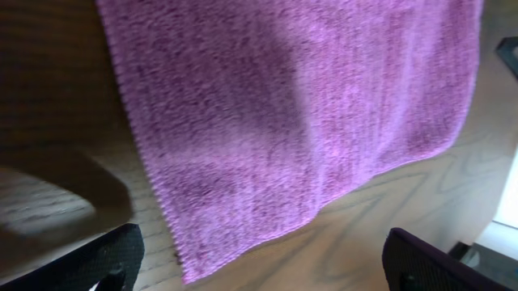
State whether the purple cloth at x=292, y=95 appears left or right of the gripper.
right

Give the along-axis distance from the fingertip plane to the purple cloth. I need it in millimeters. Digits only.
61

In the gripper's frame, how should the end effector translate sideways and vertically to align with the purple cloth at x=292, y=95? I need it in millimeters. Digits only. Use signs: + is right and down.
[17, -36]

